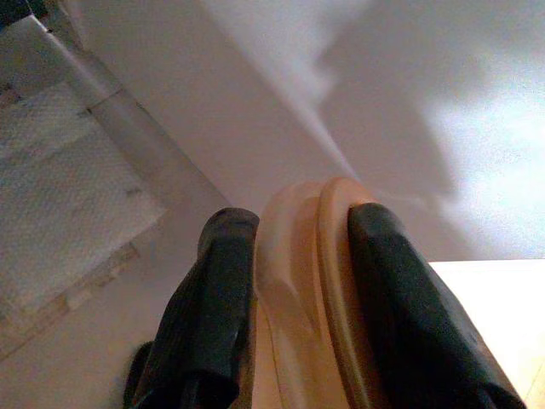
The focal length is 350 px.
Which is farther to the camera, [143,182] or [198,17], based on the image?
[143,182]

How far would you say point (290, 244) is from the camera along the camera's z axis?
7.7 cm

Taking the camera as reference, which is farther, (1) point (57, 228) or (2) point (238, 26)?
(1) point (57, 228)

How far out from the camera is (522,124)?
0.185 metres

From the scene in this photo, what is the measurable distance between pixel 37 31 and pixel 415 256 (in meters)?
0.805

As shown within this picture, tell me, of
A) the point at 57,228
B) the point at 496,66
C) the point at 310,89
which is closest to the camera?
the point at 496,66

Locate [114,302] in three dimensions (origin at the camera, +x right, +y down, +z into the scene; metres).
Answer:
(-0.275, 0.169, 0.592)

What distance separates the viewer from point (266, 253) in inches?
2.96

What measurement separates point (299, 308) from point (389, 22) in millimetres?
190

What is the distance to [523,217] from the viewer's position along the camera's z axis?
22.8 cm

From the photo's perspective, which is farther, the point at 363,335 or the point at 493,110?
the point at 493,110

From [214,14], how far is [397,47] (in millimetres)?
179

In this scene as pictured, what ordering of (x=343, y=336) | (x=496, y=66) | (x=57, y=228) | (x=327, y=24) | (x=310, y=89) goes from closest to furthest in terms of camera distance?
(x=343, y=336) → (x=496, y=66) → (x=327, y=24) → (x=310, y=89) → (x=57, y=228)

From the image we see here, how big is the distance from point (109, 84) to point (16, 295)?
397 millimetres

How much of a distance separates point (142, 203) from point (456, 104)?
0.549m

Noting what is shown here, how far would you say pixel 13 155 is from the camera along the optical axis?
571 mm

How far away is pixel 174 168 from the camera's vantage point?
0.663 meters

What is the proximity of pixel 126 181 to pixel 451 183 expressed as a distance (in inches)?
21.43

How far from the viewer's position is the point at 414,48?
19.9cm

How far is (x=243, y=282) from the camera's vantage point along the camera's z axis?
0.065 metres

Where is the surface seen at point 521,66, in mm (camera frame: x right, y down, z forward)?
(118, -65, 168)

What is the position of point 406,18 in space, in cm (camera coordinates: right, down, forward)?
(7.1, -10.1, 19.0)

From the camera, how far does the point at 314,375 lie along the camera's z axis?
0.064 m
